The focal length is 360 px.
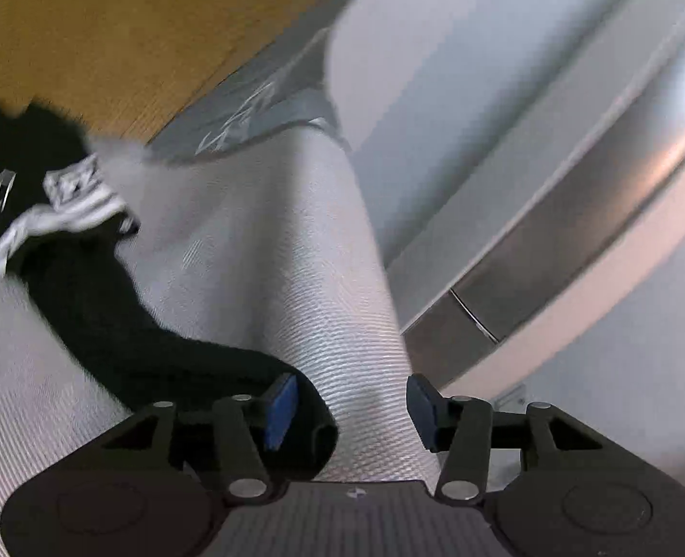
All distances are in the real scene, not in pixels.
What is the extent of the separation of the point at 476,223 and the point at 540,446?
541 mm

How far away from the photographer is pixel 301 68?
511mm

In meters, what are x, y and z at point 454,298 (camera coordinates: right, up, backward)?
(0.182, -0.032, -0.559)

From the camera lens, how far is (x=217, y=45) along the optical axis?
420mm

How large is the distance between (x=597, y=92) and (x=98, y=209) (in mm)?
702

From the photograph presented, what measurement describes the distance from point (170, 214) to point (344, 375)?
30.4 cm

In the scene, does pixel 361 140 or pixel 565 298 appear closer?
pixel 565 298

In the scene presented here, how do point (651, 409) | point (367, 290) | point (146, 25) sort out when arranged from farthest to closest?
point (651, 409), point (146, 25), point (367, 290)

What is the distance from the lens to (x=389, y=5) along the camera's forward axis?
21.42 inches

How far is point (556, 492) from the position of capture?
0.046 meters

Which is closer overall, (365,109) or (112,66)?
(112,66)

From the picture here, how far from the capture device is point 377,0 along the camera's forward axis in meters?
0.536

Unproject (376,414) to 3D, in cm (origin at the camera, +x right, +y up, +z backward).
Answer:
(1.9, -7.6, -19.0)

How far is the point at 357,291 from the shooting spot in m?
0.259

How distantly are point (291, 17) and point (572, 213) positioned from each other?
497mm

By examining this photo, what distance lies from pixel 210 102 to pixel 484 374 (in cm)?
64.4

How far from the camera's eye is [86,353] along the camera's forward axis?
0.771 feet

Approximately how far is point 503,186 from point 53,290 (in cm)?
61.6

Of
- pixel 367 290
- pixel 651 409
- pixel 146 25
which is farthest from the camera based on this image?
pixel 651 409

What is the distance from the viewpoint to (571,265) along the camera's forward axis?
45.9 cm

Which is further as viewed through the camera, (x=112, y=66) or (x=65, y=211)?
(x=112, y=66)

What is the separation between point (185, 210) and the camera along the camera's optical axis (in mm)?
384

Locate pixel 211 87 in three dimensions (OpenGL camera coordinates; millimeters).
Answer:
(-195, 285, -453)
